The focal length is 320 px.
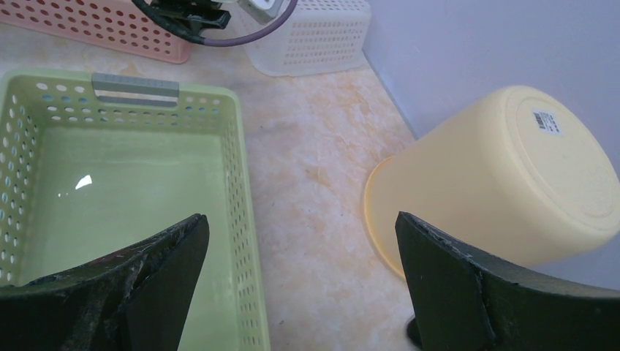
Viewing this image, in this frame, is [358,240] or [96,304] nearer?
[96,304]

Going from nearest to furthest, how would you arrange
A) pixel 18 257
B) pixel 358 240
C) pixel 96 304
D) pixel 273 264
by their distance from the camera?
pixel 96 304
pixel 18 257
pixel 273 264
pixel 358 240

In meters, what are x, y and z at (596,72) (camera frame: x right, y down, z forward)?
(0.382, -0.141, 0.417)

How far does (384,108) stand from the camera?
0.64 m

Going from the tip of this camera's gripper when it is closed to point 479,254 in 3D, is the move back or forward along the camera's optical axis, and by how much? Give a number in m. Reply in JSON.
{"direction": "back", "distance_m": 0.054}

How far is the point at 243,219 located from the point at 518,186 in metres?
0.27

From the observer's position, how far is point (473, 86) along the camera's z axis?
1.802 feet

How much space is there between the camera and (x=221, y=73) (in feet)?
1.70

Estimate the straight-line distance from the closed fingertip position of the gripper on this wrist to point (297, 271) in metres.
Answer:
0.30

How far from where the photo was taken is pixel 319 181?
0.50 metres

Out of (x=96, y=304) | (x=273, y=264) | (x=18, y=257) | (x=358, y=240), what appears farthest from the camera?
(x=358, y=240)

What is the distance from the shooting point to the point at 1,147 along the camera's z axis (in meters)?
0.26

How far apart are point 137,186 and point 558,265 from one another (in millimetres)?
651

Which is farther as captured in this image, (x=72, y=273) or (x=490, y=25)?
(x=490, y=25)

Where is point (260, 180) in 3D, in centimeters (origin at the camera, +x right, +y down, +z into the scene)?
(-7.3, 0.5, 46.5)

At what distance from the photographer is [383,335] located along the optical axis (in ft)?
1.44

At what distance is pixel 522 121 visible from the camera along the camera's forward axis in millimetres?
340

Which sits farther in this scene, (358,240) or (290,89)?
(290,89)

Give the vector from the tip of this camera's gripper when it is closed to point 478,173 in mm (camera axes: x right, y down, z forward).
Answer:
(178, -25, 177)

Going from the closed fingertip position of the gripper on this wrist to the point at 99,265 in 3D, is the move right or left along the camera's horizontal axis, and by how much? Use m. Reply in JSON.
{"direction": "left", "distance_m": 0.054}

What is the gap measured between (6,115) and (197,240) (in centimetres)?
26.8

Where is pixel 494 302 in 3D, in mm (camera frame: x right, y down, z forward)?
(43, 29, 72)

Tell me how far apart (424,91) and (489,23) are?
0.521 ft

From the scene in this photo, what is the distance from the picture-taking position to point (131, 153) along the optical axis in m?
0.40

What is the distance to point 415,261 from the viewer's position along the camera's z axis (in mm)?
124

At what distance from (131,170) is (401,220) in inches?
14.59

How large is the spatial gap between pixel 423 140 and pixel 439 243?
0.36 m
